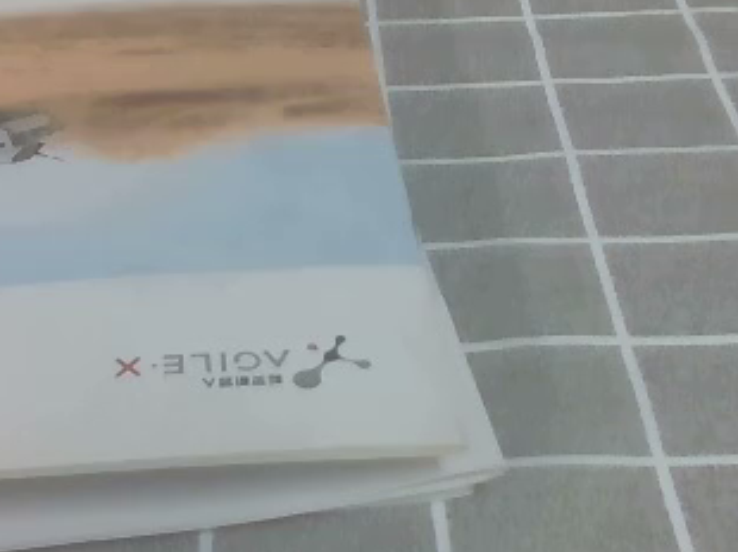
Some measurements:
> Guess how far the spot at <232, 208> is from the lens. I need it in inches.
roughly 14.1 inches
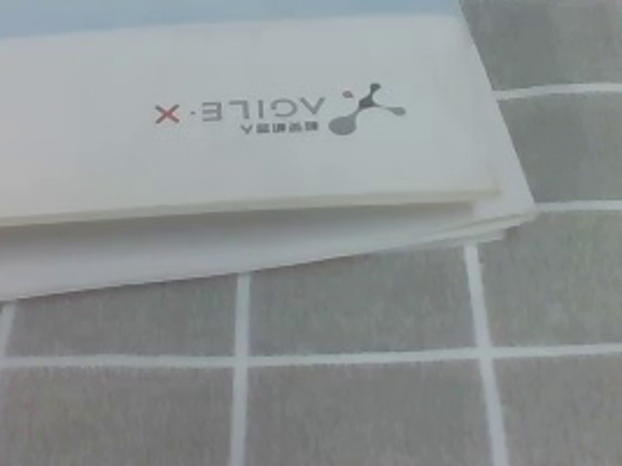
> Guess how far the spot at <548, 43> is from the lens. I need it in inches.
roughly 13.7 inches
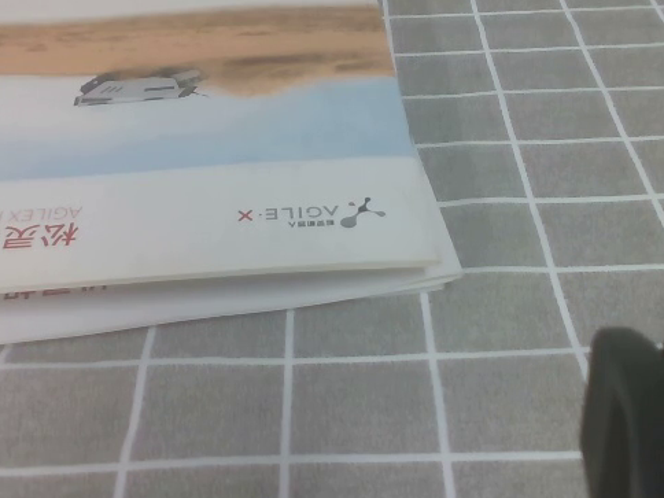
> Guess how far the spot at <376, 21> is from the lens. I need it in inches.
roughly 16.8 inches
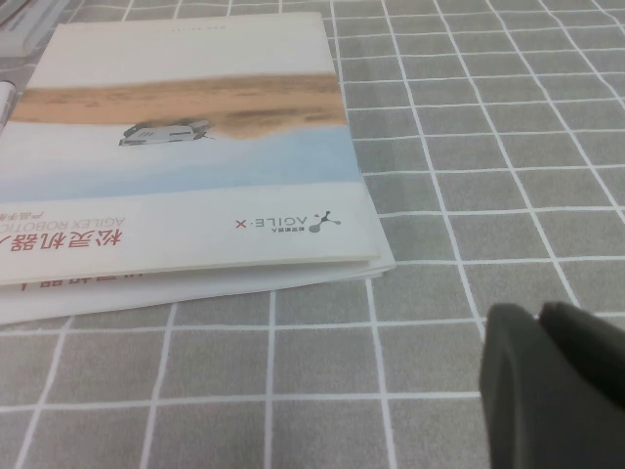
> Guess how far the spot at <187, 344> is from the lens. I need it in inches.
roughly 10.6 inches
